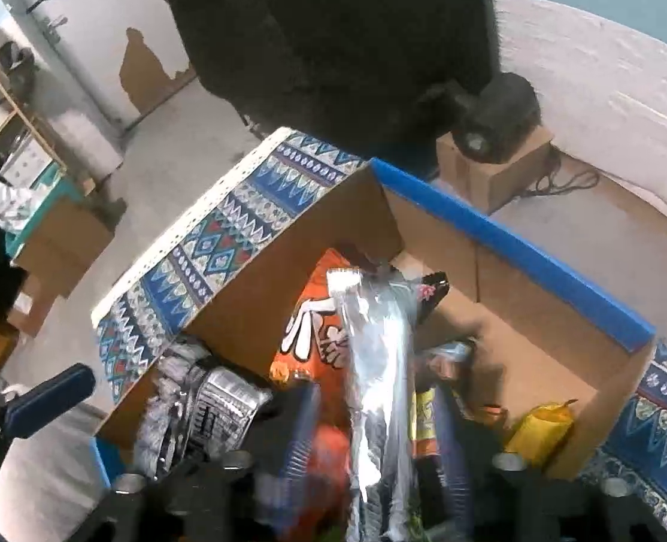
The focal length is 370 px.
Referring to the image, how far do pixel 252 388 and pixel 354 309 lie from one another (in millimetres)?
63

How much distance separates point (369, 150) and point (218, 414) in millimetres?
648

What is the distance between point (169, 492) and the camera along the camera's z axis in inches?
2.59

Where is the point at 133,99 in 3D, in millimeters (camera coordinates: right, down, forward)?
(-1306, -1118, 1945)

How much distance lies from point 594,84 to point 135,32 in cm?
235.9

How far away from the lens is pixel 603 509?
0.158 feet

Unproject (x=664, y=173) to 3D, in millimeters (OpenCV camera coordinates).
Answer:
(672, -223, 515)

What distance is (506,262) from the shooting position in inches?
8.19

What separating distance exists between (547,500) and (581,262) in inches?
29.26

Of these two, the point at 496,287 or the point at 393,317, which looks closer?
the point at 393,317

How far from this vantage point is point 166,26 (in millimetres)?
1772

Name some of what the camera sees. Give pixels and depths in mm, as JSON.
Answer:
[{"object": "long silver foil snack packet", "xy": [379, 422], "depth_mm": 142}]

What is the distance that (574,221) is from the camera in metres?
0.687

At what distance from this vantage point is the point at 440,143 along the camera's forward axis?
77.3cm

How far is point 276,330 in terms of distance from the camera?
0.965 feet

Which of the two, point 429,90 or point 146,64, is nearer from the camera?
point 429,90

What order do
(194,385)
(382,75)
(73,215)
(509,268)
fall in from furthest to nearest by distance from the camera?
(73,215), (382,75), (509,268), (194,385)

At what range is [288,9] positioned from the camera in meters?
0.440
